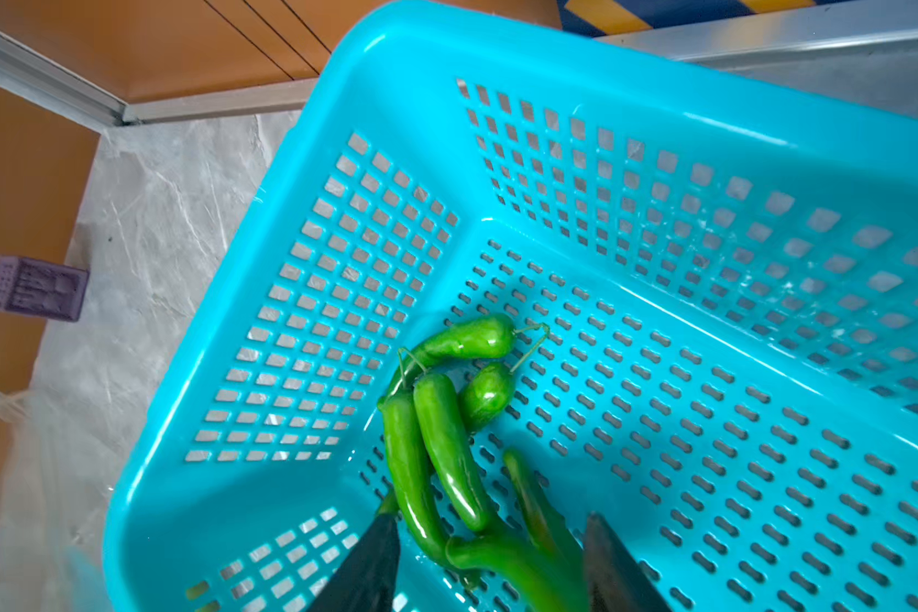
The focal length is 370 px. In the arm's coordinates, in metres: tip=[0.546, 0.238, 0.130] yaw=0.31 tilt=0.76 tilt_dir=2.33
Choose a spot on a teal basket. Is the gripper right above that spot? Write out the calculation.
Teal basket: at (760, 249)
Where the gripper would land: (569, 471)
Gap right in the picture ≈ 0.076 m
Gap up in the picture ≈ 0.076 m
Picture right, in the arm's axes = (cos(yaw), sin(yaw)) = (cos(0.31), sin(0.31)) = (0.952, 0.305)
Picture up, in the arm's axes = (-sin(yaw), cos(yaw)) = (-0.305, 0.952)
Move = gap right × picture right + gap up × picture up = 0.076 × (0.952, 0.305) + 0.076 × (-0.305, 0.952) = (0.049, 0.096) m
Target = tip + move = (0.546, 0.238) + (0.049, 0.096) = (0.595, 0.334) m
Distance to move = √(0.049² + 0.096²) = 0.108 m
Lined up (within 0.02 m)? 0.108 ≥ 0.02, so no
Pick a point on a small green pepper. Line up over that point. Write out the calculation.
Small green pepper: at (445, 436)
Where the gripper would land: (569, 471)
Gap right in the picture ≈ -0.054 m
Gap up in the picture ≈ 0.016 m
Picture right, in the arm's axes = (cos(yaw), sin(yaw)) = (cos(0.31), sin(0.31)) = (0.952, 0.305)
Picture up, in the arm's axes = (-sin(yaw), cos(yaw)) = (-0.305, 0.952)
Move = gap right × picture right + gap up × picture up = -0.054 × (0.952, 0.305) + 0.016 × (-0.305, 0.952) = (-0.056, -0.001) m
Target = tip + move = (0.546, 0.238) + (-0.056, -0.001) = (0.490, 0.237) m
Distance to move = √((-0.056)² + (-0.001)²) = 0.056 m
Lined up to begin with (within 0.02 m)? 0.056 ≥ 0.02, so no
